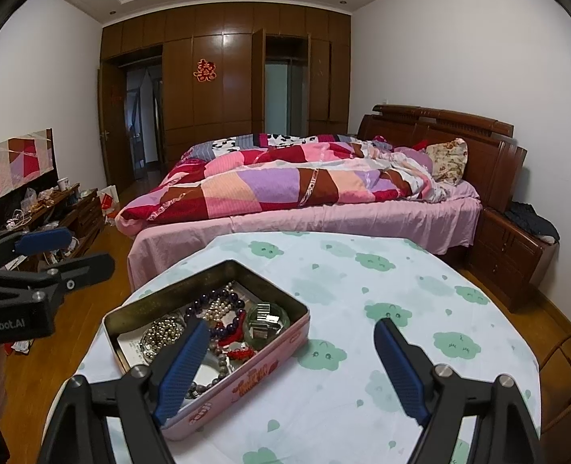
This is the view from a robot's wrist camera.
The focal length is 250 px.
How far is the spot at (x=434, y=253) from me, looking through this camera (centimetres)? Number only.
121.2
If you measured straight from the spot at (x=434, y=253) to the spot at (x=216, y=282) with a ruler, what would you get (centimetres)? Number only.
128.9
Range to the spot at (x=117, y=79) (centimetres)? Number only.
249.9
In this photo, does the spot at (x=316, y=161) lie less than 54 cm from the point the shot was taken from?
no
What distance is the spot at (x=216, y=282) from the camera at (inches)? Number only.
13.2
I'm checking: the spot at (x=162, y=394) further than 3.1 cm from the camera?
yes
